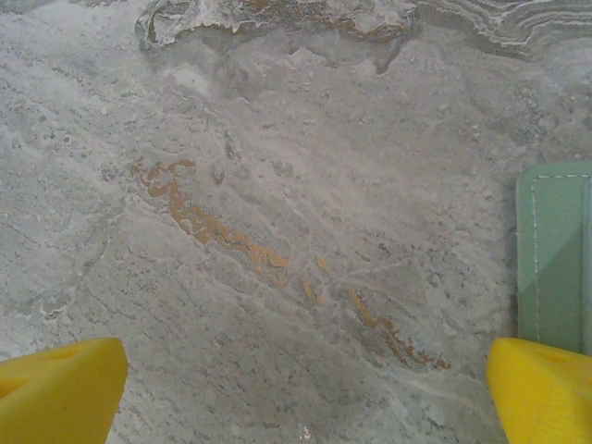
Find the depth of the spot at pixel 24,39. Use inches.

Around 6.3 inches.

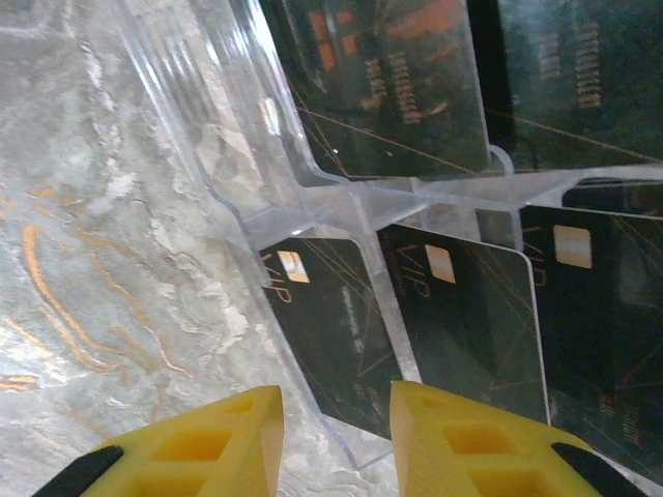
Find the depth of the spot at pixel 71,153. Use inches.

Around 4.5 inches.

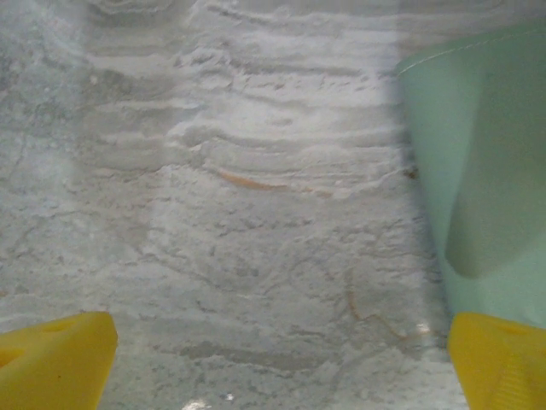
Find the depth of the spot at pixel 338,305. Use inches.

Around 4.4 inches.

